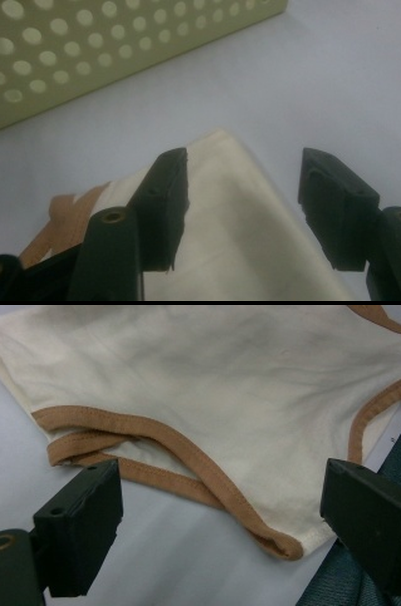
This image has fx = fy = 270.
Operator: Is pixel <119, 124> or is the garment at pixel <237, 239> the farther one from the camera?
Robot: The farther one is pixel <119, 124>.
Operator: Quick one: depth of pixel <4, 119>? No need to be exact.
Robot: It's 19 centimetres away.
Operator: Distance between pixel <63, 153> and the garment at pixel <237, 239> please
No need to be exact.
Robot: Approximately 12 centimetres.
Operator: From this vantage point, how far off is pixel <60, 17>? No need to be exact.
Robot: 16 centimetres from the camera.
